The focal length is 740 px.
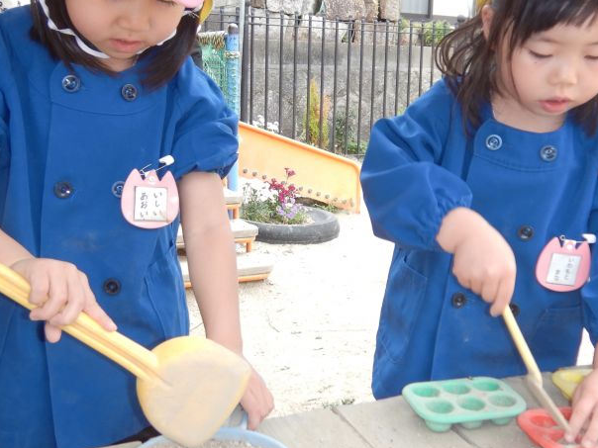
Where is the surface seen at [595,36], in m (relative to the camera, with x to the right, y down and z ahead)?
(0.44, -0.28, 1.09)

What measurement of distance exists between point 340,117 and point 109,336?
6810 millimetres

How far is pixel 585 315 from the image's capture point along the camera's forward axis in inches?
49.1

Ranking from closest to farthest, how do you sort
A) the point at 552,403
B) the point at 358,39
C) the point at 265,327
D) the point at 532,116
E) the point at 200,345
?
the point at 200,345, the point at 552,403, the point at 532,116, the point at 265,327, the point at 358,39

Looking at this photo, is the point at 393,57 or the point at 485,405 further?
the point at 393,57

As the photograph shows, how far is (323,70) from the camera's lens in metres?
7.15

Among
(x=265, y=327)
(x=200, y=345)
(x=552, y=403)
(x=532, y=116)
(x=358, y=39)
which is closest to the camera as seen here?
(x=200, y=345)

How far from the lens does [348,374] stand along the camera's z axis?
109 inches

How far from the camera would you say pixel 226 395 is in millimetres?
868

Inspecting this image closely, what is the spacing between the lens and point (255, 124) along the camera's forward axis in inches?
270

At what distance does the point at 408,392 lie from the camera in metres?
1.07

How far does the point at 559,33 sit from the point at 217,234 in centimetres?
61

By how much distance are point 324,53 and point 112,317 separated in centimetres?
645

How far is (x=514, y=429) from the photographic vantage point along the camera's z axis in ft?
3.36

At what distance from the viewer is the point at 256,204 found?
4915mm

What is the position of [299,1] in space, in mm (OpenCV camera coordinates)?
(5, -2403, 7894)

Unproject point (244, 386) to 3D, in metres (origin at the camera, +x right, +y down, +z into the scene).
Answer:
(-0.06, 0.19, 0.87)

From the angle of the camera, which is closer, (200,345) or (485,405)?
(200,345)

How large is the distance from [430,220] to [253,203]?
3.86m

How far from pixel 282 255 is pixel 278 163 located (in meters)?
0.91

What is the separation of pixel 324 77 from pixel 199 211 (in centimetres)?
643

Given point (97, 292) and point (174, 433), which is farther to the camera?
point (97, 292)

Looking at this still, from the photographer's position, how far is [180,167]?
1.18m
